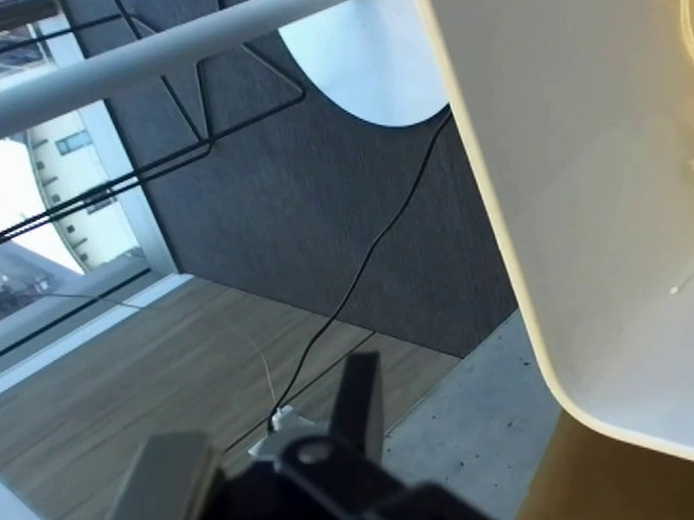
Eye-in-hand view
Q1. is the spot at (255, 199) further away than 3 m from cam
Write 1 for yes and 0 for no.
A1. 0

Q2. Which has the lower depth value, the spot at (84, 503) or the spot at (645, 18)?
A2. the spot at (645, 18)

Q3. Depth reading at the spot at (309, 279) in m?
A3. 2.11 m

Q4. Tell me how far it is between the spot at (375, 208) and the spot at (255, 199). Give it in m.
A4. 0.49 m

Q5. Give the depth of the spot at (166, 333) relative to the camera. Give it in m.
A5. 2.39 m

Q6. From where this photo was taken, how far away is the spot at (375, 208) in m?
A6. 1.74 m

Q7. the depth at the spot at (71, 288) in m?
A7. 2.83 m

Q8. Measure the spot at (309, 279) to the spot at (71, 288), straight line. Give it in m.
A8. 1.13 m

